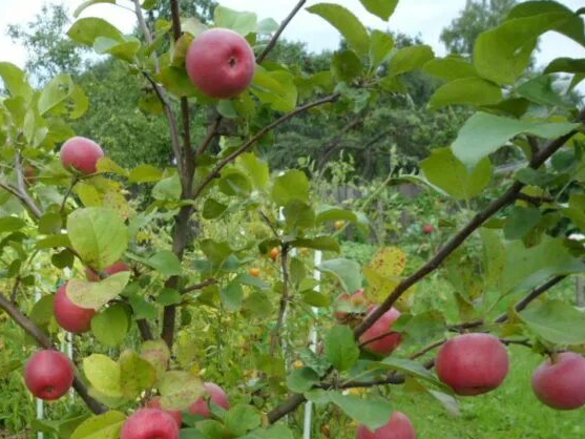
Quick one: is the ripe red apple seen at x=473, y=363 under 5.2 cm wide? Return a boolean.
false

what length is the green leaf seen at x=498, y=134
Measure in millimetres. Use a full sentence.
A ruler laid along the green leaf seen at x=498, y=134 would read about 94 mm.

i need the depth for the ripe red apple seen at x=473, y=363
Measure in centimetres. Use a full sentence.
The ripe red apple seen at x=473, y=363 sits 93.6 cm from the camera.

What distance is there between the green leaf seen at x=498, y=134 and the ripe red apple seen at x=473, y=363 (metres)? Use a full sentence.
The Euclidean distance from the green leaf seen at x=498, y=134 to the ripe red apple seen at x=473, y=363 measures 0.263 m.

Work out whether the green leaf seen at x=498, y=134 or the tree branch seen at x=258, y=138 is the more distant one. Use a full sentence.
Between the tree branch seen at x=258, y=138 and the green leaf seen at x=498, y=134, the one that lies farther from the camera is the tree branch.

